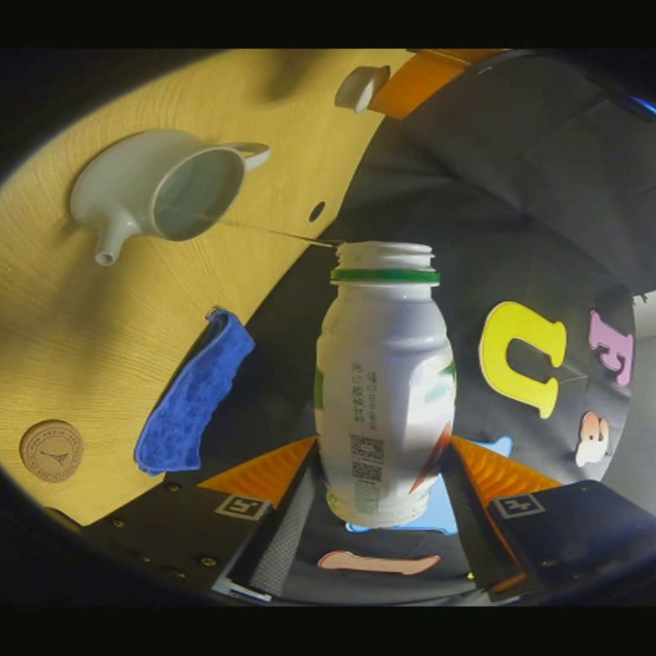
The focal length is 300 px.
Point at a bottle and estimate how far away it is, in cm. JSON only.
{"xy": [387, 381], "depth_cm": 9.7}
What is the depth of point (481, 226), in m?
0.710
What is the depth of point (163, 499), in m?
0.067
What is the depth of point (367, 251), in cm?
9.6
